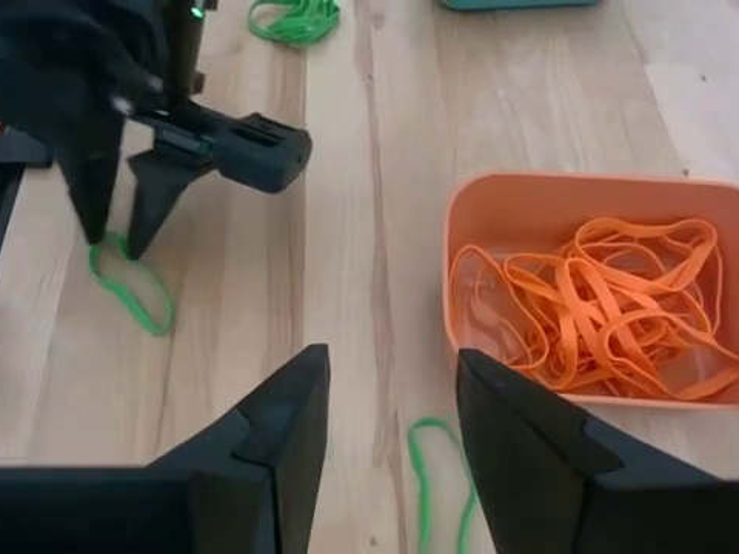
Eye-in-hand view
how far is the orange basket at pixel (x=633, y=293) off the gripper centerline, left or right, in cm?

right 12.1 cm

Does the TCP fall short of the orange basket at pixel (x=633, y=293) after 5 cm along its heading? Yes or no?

yes

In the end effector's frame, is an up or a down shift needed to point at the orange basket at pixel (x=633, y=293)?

down

